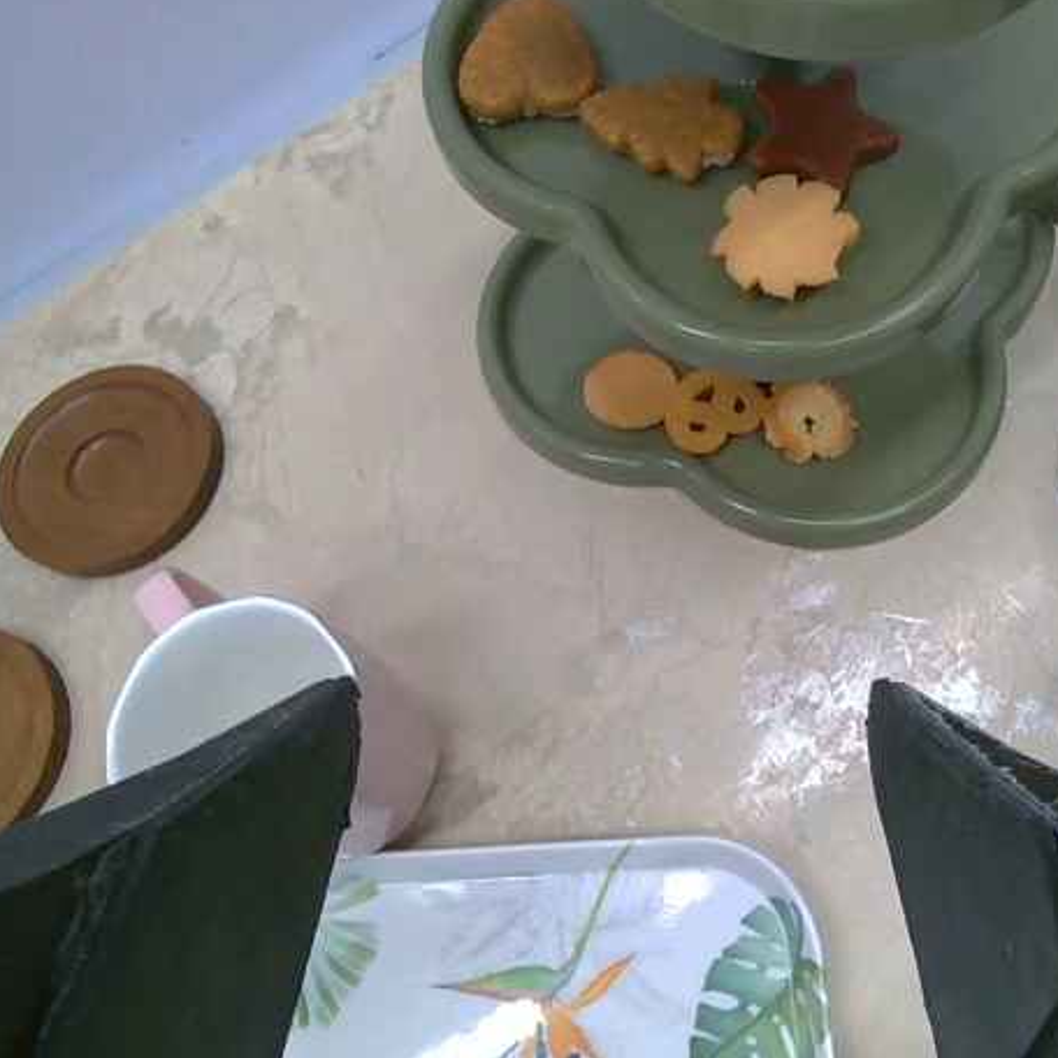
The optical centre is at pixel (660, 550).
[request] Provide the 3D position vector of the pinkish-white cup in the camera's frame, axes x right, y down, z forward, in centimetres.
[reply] (-14.7, 3.7, 30.4)
